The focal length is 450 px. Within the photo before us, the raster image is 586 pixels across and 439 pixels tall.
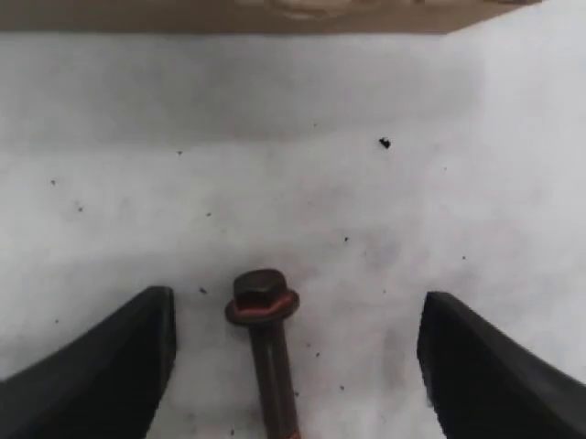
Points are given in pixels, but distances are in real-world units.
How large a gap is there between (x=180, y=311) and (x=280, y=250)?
0.03m

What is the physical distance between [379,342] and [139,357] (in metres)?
0.09

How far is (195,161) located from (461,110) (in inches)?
3.75

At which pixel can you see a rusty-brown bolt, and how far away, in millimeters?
[266, 351], 124 millimeters

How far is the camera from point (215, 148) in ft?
0.42

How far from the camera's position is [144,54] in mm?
119

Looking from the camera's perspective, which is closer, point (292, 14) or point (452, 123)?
point (292, 14)

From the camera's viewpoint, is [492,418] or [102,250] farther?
[102,250]

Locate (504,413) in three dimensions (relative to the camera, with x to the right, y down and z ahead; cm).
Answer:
(3.6, 3.6, 7.8)

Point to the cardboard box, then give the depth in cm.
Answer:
[230, 16], 10.7 cm

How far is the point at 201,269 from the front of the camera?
0.13 m

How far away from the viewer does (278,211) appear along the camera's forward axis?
0.14 metres

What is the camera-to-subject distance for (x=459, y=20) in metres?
0.13

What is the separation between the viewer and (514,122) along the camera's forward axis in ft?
0.56

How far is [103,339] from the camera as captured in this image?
8.7 centimetres

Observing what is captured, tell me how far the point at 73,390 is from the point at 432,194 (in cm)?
12.4

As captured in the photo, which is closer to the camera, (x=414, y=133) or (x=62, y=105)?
(x=62, y=105)

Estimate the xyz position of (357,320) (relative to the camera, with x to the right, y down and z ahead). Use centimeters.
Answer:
(2.1, 4.0, 14.9)

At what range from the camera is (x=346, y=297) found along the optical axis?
0.482 ft
